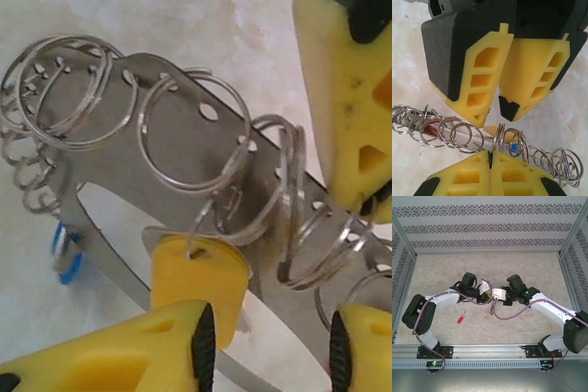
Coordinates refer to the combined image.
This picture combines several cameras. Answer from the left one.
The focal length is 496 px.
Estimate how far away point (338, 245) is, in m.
0.099
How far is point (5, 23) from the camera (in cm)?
28.3
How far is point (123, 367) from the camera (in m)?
0.073
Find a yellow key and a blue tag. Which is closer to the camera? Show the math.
Yellow key: at (200, 275), depth ≈ 11.3 cm
Blue tag: at (65, 254), depth ≈ 21.1 cm
Comparison: 11.3 < 21.1
Closer: yellow key
